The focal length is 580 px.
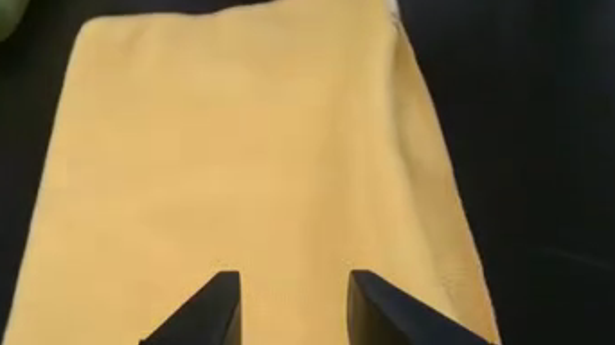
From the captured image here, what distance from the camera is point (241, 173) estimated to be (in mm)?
269

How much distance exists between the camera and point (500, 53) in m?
0.298

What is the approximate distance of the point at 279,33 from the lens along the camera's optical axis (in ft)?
1.079

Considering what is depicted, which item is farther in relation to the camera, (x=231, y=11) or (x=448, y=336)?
(x=231, y=11)

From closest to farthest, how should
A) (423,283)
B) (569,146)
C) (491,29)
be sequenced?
(423,283), (569,146), (491,29)

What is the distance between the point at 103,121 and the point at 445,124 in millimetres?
174

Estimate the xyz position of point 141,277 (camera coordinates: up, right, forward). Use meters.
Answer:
(-0.045, -0.071, 0.241)

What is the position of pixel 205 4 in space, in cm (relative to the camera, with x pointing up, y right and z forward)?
(10.4, -6.4, 36.1)

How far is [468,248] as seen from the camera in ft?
0.763

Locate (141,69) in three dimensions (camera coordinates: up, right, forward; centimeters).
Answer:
(5.9, -9.5, 32.5)

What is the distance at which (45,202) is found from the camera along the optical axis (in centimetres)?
27.5

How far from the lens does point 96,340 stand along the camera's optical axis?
22.5 cm

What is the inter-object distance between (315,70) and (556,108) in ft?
0.373

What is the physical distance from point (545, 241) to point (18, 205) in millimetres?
240

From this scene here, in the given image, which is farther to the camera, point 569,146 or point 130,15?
point 130,15

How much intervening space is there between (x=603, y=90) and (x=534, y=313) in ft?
0.381

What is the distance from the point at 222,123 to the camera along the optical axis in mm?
291

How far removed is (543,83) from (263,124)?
5.15 inches

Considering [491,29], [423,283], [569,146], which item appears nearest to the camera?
[423,283]

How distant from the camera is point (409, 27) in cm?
31.9

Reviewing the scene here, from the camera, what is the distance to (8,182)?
29.0 cm

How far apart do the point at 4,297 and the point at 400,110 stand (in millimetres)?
200

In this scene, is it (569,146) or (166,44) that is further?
(166,44)
